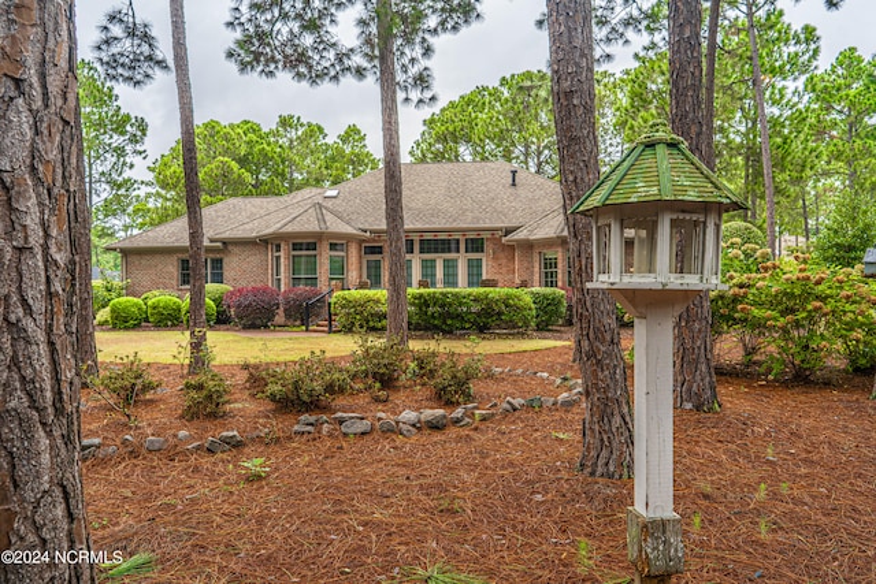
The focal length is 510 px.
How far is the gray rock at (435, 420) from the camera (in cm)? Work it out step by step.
Edges: (419, 419), (448, 419)
True span ≈ 27.0 cm
Apparent span = 448 - 419 = 29 px
Depth = focal length * true span / apparent span = 510 * 27.0 / 29 = 474.8 cm
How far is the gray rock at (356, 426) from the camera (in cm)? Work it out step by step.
Edges: (340, 427), (372, 427)
True span ≈ 29.2 cm
Apparent span = 372 - 340 = 32 px
Depth = focal length * true span / apparent span = 510 * 29.2 / 32 = 465.4 cm
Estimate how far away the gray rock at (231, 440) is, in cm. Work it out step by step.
Edges: (218, 439), (243, 439)
True span ≈ 21.9 cm
Apparent span = 243 - 218 = 25 px
Depth = focal length * true span / apparent span = 510 * 21.9 / 25 = 446.8 cm
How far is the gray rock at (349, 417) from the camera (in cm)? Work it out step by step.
Edges: (332, 421), (361, 414)
True span ≈ 28.2 cm
Apparent span = sqrt((361 - 332)^2 + (421 - 414)^2) = 30 px
Depth = focal length * true span / apparent span = 510 * 28.2 / 30 = 479.4 cm
